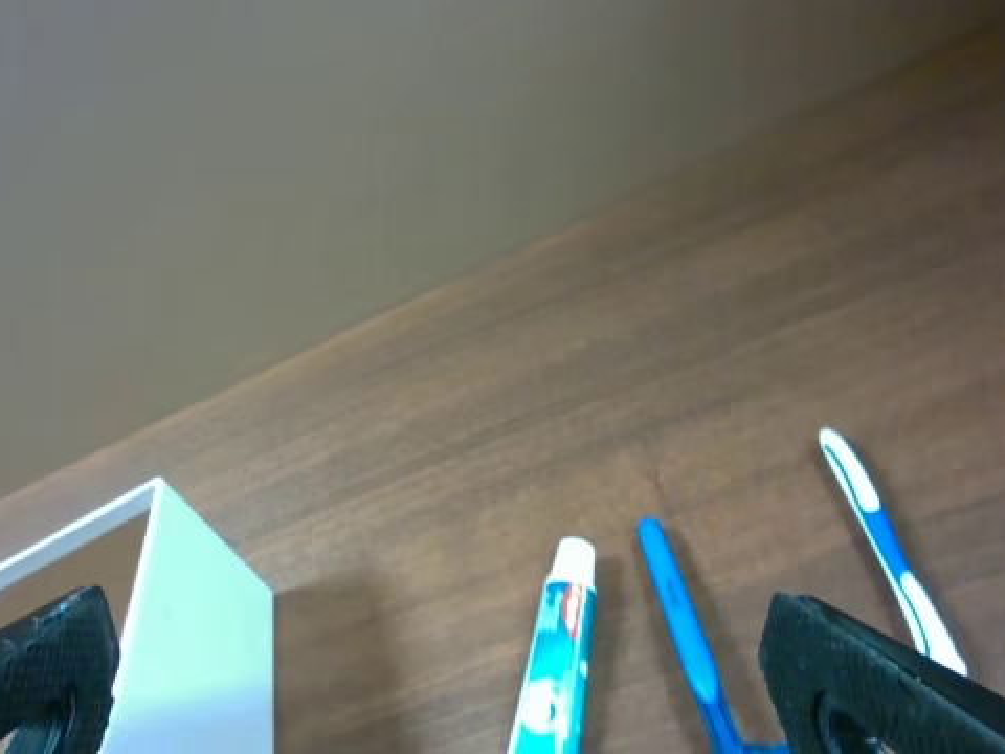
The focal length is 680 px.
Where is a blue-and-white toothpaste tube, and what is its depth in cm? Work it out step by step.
Position in the image: (549, 721)
Edges: (532, 644), (588, 651)
Size in the image = √((588 − 532)² + (651 − 644)²) = 56 px
Physical size ≈ 2.2 cm
Depth = focal length × physical size / size in the image = 680 × 2.2 / 56 = 26.7 cm
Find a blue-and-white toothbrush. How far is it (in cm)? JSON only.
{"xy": [920, 618], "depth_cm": 22.9}
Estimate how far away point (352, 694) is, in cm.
31.7
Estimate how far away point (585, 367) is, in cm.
43.1
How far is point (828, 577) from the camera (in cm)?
26.4
